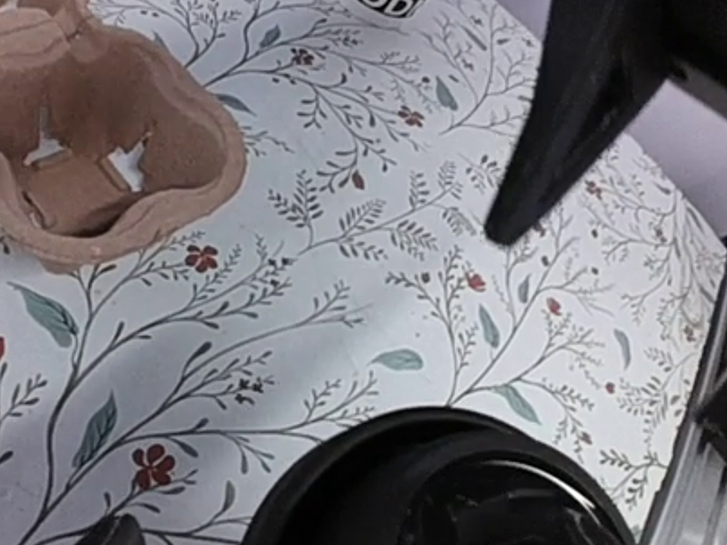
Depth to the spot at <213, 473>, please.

198 millimetres, roughly.

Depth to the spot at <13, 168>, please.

213 millimetres, roughly.

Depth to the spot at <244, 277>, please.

247 millimetres, roughly.

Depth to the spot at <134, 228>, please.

180 millimetres, roughly.

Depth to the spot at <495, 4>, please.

545 millimetres, roughly.

